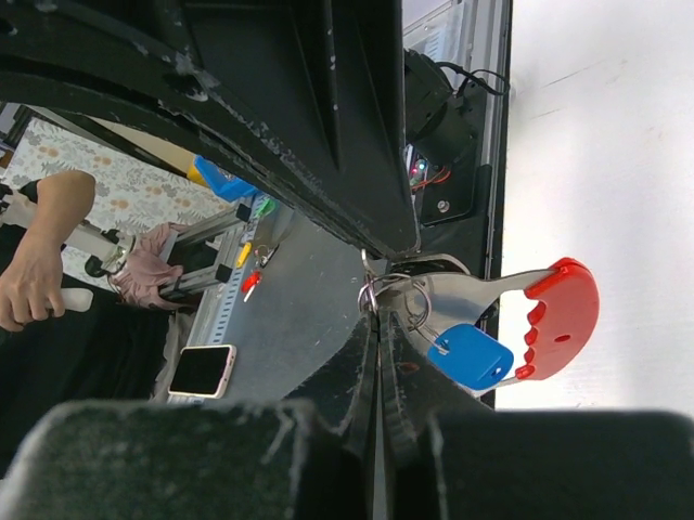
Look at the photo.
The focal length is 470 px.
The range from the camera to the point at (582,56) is 48 cm.
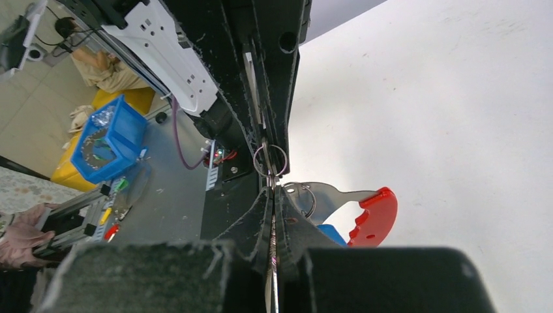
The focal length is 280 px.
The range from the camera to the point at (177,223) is 60 cm.
